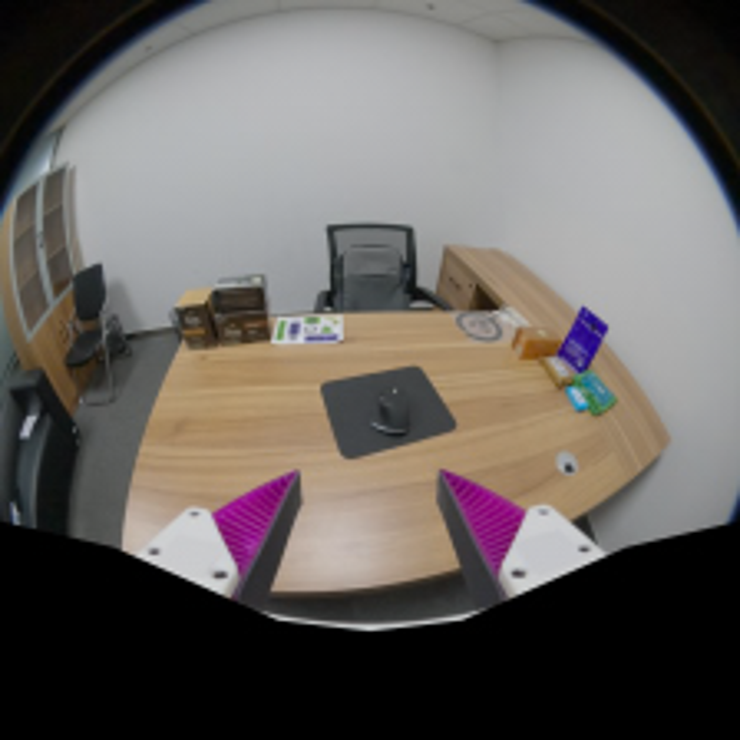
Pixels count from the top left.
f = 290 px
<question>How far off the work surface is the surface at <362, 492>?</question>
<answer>It's 0.0 cm up.</answer>
